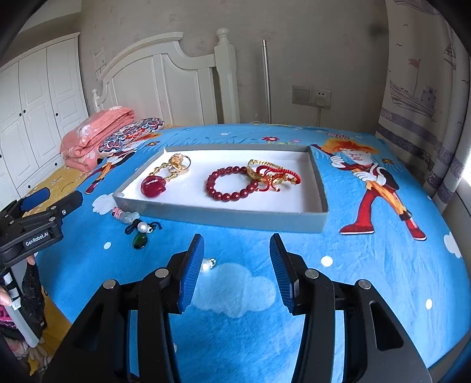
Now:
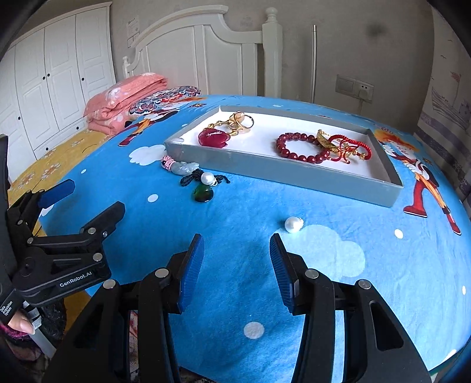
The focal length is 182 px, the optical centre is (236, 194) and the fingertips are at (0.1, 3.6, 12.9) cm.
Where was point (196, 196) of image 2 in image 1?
[135, 244]
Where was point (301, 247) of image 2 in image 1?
[210, 285]
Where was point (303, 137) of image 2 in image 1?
[235, 170]
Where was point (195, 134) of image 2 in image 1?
[140, 181]
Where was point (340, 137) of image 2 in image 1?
[264, 167]
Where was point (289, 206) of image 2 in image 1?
[206, 247]
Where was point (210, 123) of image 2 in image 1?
[155, 166]
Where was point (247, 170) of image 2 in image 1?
[176, 216]
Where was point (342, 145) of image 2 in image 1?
[268, 175]
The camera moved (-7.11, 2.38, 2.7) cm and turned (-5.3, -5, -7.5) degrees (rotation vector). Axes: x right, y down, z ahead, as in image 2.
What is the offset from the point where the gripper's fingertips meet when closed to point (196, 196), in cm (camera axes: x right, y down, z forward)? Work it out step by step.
In image 1: (135, 244)
Lens distortion: too large to triangulate
Estimated depth ≈ 17.4 cm
Right of the camera = (x - centre x) · depth / focal length = (196 - 236) · 17.4 / 182 = -3.8 cm
Down from the camera = (y - centre y) · depth / focal length = (196 - 194) · 17.4 / 182 = 0.2 cm
Offset = (right, down, depth) - fingertips = (-3.8, 0.2, 17.4) - (0.1, 3.6, 12.9) = (-3.9, -3.4, 4.5) cm
Between the fingers? no
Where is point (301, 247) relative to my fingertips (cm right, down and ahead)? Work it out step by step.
In image 1: (210, 285)
Lens distortion: too large to triangulate
Estimated depth ≈ 13.4 cm
Right of the camera ≈ 5.1 cm
Down from the camera ≈ 4.1 cm
Offset = (right, down, depth) - fingertips = (5.1, 4.1, 13.4) - (0.1, 3.6, 12.9) = (5.0, 0.5, 0.5) cm
Between the fingers? no
